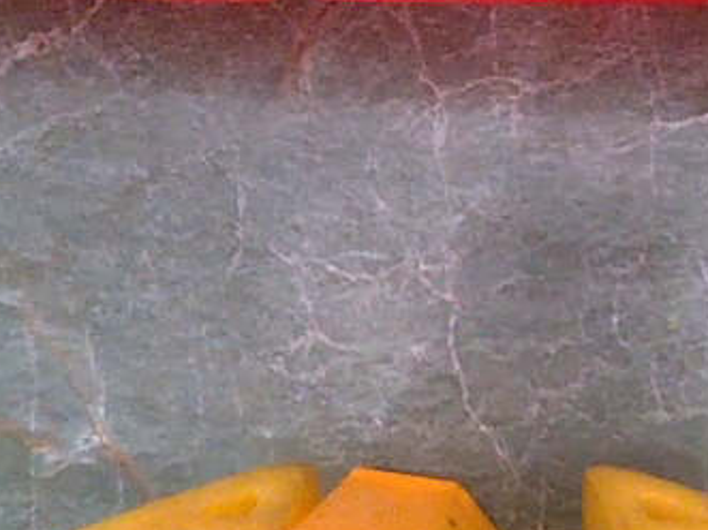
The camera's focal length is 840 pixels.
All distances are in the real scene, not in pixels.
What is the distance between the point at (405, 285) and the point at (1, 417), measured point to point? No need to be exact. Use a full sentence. The distance separating the point at (405, 285) and the point at (1, 417) is roughly 56 mm.
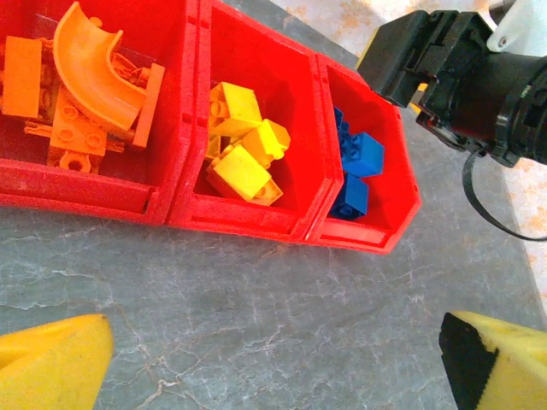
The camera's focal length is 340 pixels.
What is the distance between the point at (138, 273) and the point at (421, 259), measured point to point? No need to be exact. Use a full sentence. The distance separating the point at (138, 273) and the point at (421, 259) is roughly 360 mm.
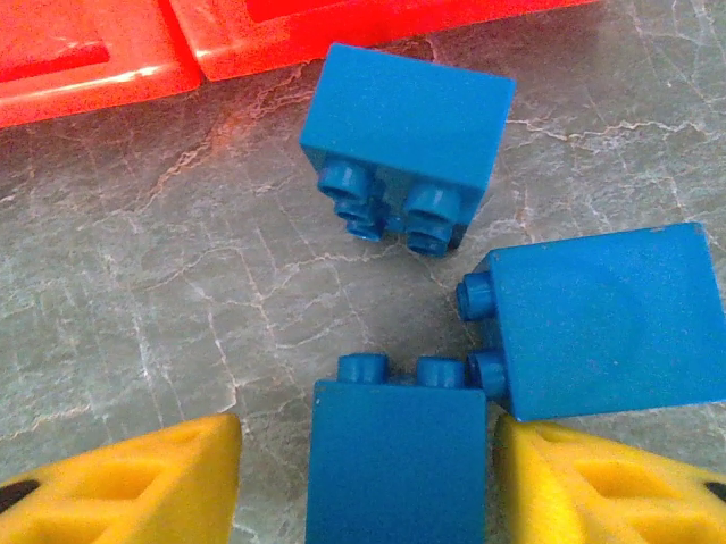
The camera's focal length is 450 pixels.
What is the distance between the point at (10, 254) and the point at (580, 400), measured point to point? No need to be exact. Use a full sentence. The distance separating the point at (10, 254) and the point at (580, 400) is roughly 154 mm.
